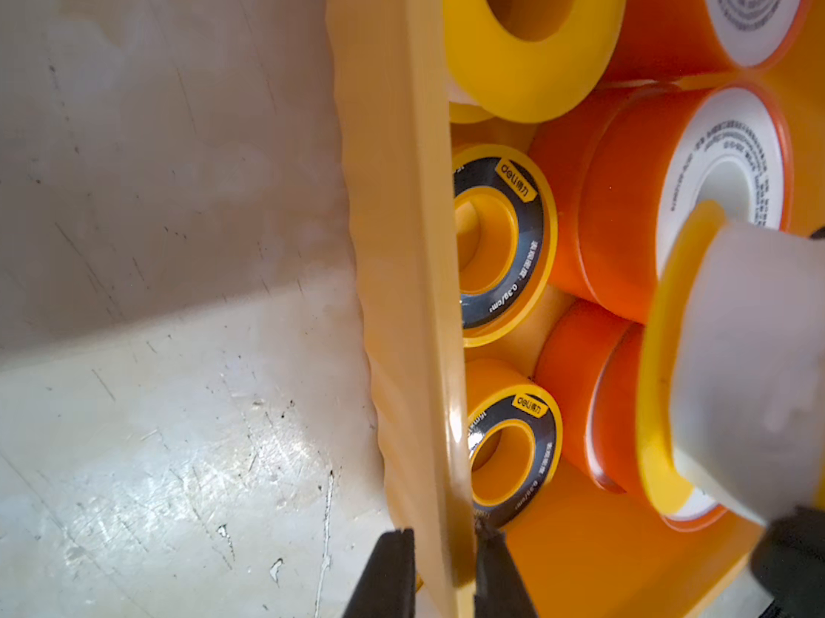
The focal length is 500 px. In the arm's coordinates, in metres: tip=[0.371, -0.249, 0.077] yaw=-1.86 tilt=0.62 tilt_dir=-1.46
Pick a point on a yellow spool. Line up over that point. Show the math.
Yellow spool: pixel (504, 208)
Going straight down, the gripper lands at: (433, 565)
Gap right in the image ≈ 0.050 m
Gap up in the image ≈ 0.058 m
Image right, in the arm's axes = (cos(yaw), sin(yaw)) = (cos(-1.86), sin(-1.86)) = (-0.285, -0.958)
Image up, in the arm's axes = (-sin(yaw), cos(yaw)) = (0.958, -0.285)
Move = gap right × image right + gap up × image up = 0.050 × (-0.285, -0.958) + 0.058 × (0.958, -0.285) = (0.041, -0.064) m
Goal = tip + move = (0.371, -0.249) + (0.041, -0.064) = (0.412, -0.313) m
Distance to move = √(0.041² + (-0.064)²) = 0.076 m
Lined up to begin with (within 0.02 m)? 0.076 ≥ 0.02, so no
